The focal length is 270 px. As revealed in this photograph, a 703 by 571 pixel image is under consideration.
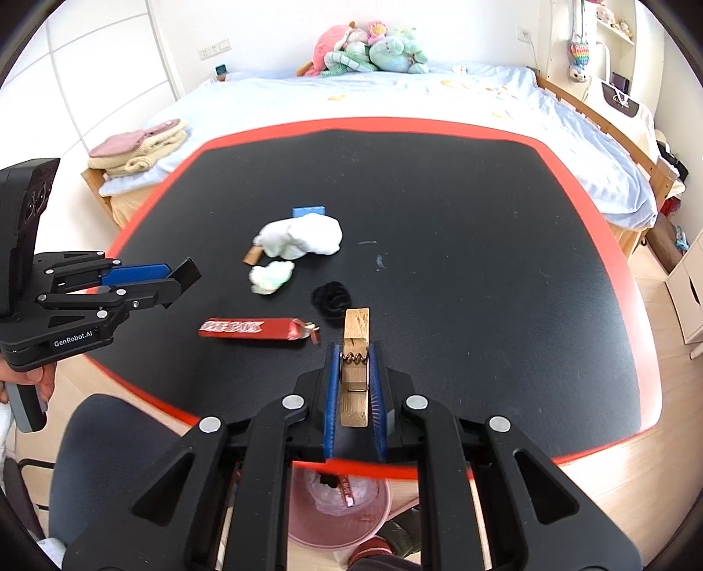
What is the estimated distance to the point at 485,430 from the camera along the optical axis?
64 millimetres

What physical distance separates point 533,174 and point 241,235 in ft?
1.290

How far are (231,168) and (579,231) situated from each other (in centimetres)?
50.1

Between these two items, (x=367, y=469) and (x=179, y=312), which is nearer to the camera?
(x=367, y=469)

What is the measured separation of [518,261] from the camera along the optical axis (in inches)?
8.49

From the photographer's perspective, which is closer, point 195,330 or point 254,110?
point 195,330

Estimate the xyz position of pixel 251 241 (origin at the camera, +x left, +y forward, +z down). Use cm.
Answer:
(10.2, 26.6, -4.5)

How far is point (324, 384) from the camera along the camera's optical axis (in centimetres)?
9.0

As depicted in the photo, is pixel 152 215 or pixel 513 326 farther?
pixel 152 215

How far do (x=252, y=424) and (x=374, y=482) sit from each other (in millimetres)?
549

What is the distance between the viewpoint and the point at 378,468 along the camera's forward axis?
0.138 m

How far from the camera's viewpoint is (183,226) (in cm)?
30.5

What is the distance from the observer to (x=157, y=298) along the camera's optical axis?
0.153m

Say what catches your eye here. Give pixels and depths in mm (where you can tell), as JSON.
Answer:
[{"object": "red wrapper box", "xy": [253, 328], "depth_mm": 187}, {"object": "pink trash bin", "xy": [338, 505], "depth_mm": 445}, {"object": "blue box", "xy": [308, 210]}, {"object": "bed", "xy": [396, 97], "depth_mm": 704}, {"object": "white cloth", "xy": [303, 237], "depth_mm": 209}, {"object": "wooden clothespin", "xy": [355, 365], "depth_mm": 119}]

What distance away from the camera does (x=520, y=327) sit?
0.179 metres

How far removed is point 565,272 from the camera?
0.658 feet

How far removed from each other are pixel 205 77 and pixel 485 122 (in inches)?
70.88

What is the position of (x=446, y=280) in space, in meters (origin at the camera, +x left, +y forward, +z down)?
(-0.078, 0.213, -0.004)
